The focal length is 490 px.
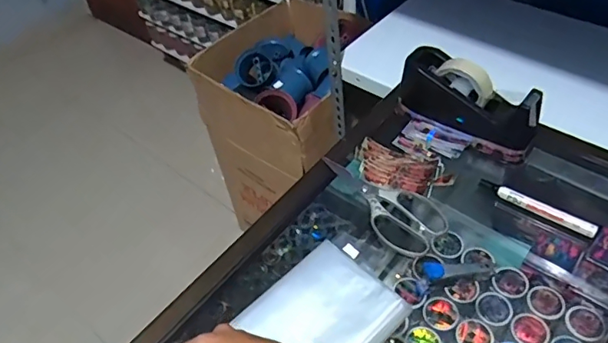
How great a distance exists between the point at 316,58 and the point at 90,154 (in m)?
1.582

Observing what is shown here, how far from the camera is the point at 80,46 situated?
2338 millimetres

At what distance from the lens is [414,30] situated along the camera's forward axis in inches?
39.19

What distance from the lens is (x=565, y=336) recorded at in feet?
2.429

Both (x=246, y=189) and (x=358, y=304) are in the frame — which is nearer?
(x=358, y=304)

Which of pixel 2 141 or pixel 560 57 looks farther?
pixel 2 141

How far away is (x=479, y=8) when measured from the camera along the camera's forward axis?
1120mm

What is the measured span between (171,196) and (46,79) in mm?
821

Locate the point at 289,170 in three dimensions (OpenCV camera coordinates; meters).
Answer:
(-0.034, -0.003, 1.182)

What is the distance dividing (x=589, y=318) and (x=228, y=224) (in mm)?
1600

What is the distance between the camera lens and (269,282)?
1.224 metres

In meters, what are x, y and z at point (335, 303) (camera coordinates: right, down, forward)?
(0.037, 0.156, 0.579)

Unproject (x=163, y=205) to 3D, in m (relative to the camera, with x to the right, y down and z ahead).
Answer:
(-0.650, 0.158, 2.247)

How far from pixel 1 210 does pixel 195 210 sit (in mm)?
1122

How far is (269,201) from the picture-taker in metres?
1.386

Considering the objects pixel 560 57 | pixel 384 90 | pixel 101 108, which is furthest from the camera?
pixel 101 108

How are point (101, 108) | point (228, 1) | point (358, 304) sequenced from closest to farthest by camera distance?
point (358, 304), point (228, 1), point (101, 108)

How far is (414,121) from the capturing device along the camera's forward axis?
73.3 centimetres

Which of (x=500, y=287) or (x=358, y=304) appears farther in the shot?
(x=500, y=287)

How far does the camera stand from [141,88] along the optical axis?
7.457ft

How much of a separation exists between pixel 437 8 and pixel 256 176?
0.627 meters

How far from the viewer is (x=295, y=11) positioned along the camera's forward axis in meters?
1.393

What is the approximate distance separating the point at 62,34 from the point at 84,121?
1.813 ft
